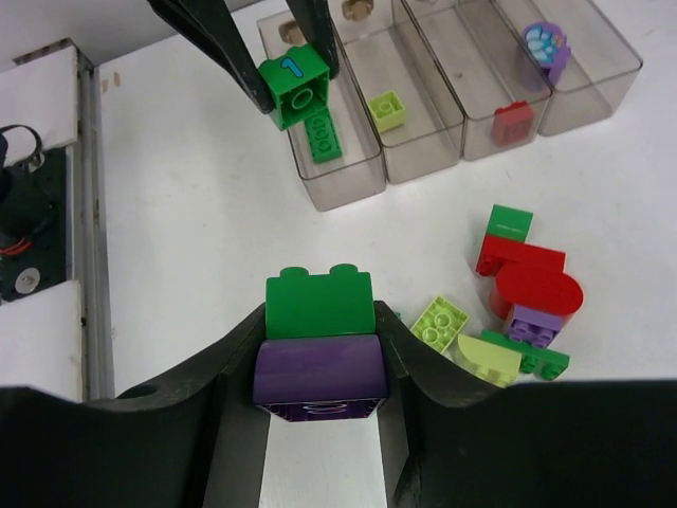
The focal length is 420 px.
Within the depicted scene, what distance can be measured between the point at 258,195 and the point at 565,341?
0.322 meters

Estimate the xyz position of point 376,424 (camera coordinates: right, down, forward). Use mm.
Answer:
(29, 136, 337)

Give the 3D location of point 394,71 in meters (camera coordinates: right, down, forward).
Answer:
(0.062, -0.215, 0.483)

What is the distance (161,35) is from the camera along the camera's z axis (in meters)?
0.668

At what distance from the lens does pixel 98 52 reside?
660 millimetres

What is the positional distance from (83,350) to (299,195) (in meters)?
0.268

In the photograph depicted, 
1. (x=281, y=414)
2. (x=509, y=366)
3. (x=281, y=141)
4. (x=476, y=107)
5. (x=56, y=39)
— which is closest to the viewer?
(x=281, y=414)

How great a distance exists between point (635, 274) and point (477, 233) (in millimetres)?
131

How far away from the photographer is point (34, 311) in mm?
442

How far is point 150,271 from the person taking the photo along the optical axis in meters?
0.437

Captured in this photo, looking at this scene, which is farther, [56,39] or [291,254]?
[56,39]

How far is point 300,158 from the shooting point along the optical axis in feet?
1.469

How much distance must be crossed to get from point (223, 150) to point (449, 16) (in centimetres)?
31.6

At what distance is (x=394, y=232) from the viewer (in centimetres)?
40.2

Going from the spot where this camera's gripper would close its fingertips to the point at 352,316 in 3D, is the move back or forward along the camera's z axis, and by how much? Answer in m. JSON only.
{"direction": "back", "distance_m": 0.028}

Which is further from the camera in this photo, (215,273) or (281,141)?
(281,141)

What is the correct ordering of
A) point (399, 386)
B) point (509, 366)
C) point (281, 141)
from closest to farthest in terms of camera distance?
point (399, 386) < point (509, 366) < point (281, 141)

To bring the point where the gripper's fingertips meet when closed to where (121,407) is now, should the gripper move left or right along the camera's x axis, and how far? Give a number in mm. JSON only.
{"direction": "left", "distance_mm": 23}

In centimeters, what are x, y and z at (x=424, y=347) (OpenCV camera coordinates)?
(2.0, 2.1, 9.9)

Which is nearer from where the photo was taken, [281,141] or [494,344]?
[494,344]

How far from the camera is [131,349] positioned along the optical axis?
405mm

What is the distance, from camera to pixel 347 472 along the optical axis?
0.326 metres

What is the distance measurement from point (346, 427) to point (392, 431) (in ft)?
0.897

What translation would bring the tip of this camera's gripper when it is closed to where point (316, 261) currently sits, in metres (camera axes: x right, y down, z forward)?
(-0.018, -0.014, 0.256)

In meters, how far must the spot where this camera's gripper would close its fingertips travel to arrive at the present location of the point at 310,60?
0.130

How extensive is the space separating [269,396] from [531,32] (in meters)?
0.470

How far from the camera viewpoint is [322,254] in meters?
0.407
